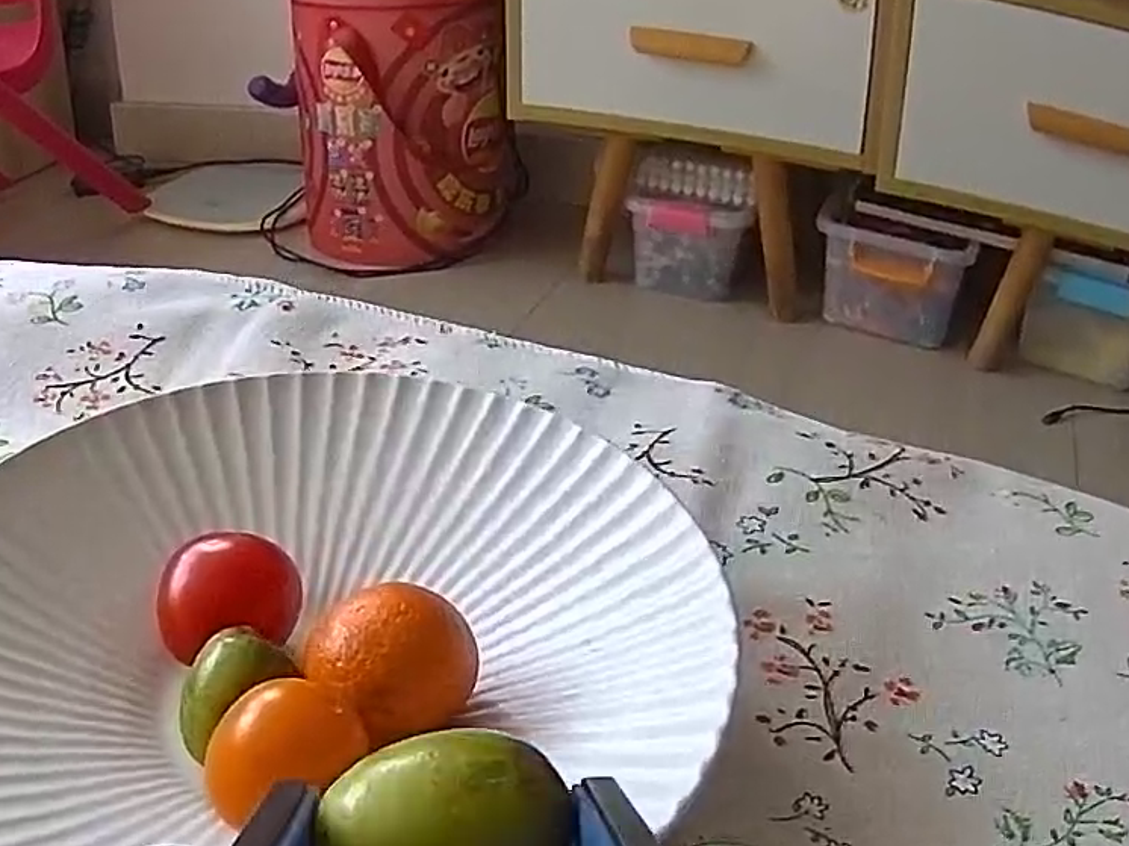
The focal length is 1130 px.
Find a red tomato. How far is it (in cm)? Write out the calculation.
Pixel: (220, 578)
Edge pixels: (157, 608), (300, 577)
Size in pixels = sqrt((300 - 157)^2 + (608 - 577)^2) = 146 px
True size ≈ 3.7 cm
Depth = focal length * true size / size in pixels = 1130 * 3.7 / 146 = 28.6 cm
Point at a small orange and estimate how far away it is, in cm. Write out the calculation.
Pixel: (286, 730)
Edge pixels: (204, 777), (350, 707)
Size in pixels = sqrt((350 - 204)^2 + (777 - 707)^2) = 162 px
True size ≈ 3.5 cm
Depth = focal length * true size / size in pixels = 1130 * 3.5 / 162 = 24.4 cm
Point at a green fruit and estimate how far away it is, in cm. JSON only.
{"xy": [447, 825], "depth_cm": 13.2}
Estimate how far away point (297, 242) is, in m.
1.353
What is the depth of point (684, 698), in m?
0.236
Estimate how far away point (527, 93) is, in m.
1.105
